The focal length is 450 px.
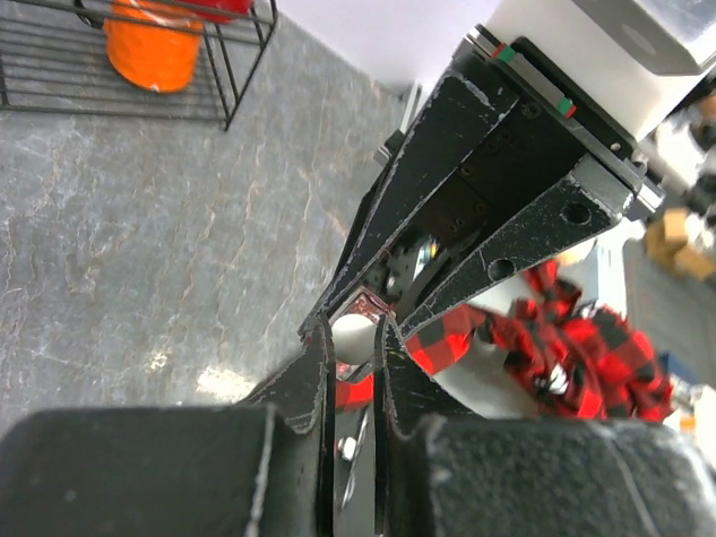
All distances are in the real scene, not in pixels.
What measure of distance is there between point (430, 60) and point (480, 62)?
66.1cm

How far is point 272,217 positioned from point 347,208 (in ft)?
0.370

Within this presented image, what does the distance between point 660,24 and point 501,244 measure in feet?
0.254

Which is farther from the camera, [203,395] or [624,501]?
[203,395]

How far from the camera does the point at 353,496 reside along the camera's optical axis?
46.5 centimetres

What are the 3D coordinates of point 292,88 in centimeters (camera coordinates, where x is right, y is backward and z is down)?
(-9.2, -61.9, -25.1)

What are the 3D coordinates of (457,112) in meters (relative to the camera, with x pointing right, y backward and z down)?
(0.029, -0.131, -0.046)

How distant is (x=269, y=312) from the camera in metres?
0.490

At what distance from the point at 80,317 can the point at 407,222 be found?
35.9 centimetres

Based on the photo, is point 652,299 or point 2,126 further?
point 652,299

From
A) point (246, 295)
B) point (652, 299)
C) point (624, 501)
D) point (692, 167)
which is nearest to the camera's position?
point (624, 501)

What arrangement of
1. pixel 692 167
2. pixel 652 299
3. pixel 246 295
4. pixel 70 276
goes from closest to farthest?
pixel 70 276
pixel 246 295
pixel 692 167
pixel 652 299

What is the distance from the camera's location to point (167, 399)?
40.8 centimetres

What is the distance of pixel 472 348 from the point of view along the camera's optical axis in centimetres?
62.6

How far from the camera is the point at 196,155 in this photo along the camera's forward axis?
50.7cm

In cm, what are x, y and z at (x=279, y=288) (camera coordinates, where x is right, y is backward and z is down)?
(-8.9, -50.6, 2.3)

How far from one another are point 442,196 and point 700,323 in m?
3.516

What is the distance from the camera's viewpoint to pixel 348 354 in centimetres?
14.5

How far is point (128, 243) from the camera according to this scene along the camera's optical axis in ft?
1.431

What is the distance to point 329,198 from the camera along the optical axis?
1.932ft

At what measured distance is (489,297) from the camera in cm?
68.1

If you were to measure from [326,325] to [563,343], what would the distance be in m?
0.582

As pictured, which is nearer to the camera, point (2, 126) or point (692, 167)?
point (2, 126)
